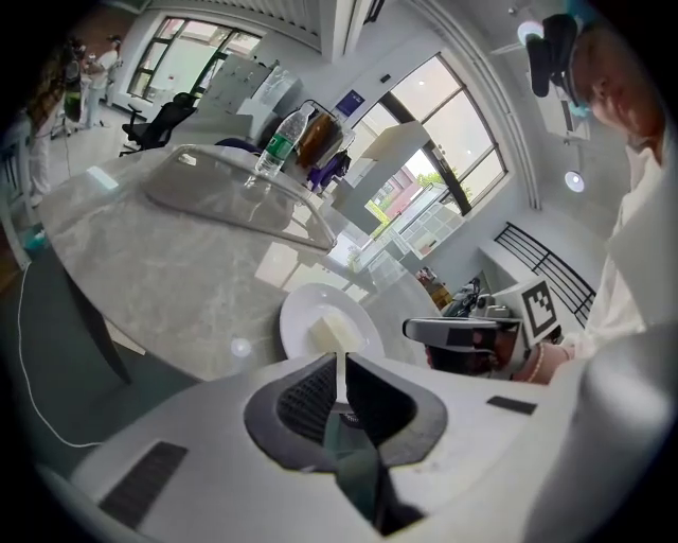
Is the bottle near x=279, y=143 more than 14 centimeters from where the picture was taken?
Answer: Yes
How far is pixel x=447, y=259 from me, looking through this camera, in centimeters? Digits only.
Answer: 401.6
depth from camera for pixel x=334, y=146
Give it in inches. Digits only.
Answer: 86.0
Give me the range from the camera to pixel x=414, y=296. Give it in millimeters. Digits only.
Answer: 607
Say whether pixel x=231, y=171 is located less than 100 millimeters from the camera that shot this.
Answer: No
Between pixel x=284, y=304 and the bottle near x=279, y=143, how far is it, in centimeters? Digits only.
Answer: 42.0
